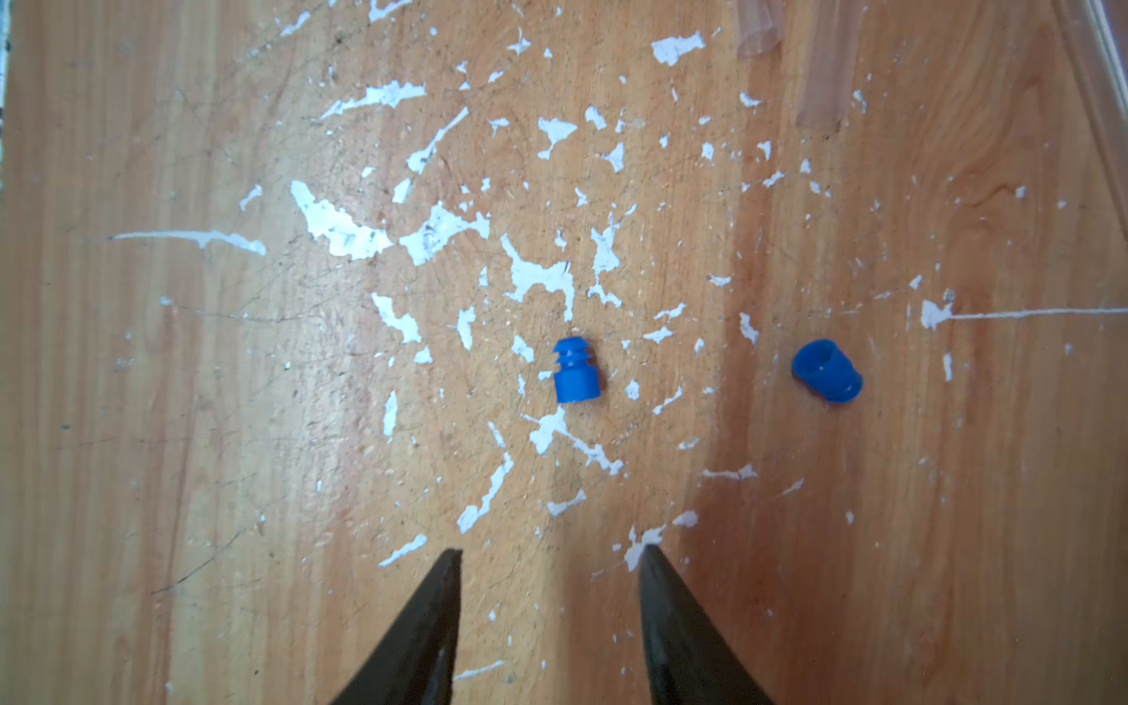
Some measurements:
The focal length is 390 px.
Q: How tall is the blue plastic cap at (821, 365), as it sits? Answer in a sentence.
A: The blue plastic cap at (821, 365) stands 15 millimetres high.
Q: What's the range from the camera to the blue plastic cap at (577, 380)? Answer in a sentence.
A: From the lens, the blue plastic cap at (577, 380) is about 135 millimetres away.
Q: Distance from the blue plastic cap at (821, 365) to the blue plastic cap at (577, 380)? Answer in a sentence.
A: The straight-line distance between the blue plastic cap at (577, 380) and the blue plastic cap at (821, 365) is 89 millimetres.
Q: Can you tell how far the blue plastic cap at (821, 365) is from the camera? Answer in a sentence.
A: Along the camera's viewing axis, the blue plastic cap at (821, 365) is 142 millimetres out.
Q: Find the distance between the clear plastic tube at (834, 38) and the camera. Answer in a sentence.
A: The camera sees the clear plastic tube at (834, 38) at a depth of 152 millimetres.
